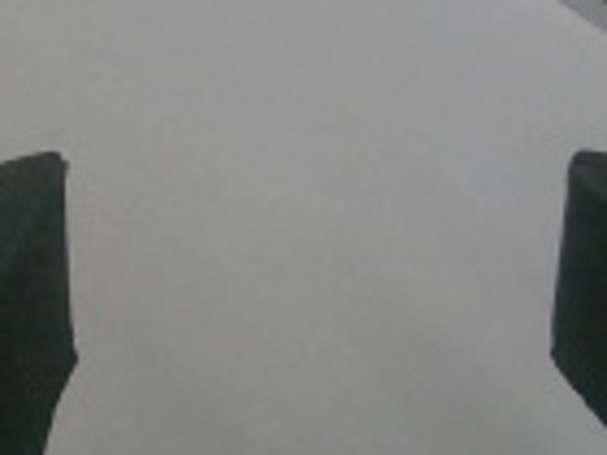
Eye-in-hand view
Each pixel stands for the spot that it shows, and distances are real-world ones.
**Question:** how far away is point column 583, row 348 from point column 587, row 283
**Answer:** 0.008 metres.

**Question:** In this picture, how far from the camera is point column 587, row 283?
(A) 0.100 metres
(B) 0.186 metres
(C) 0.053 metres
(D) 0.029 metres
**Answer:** (A)

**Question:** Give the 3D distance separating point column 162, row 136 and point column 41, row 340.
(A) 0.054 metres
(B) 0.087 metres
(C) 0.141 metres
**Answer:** (C)

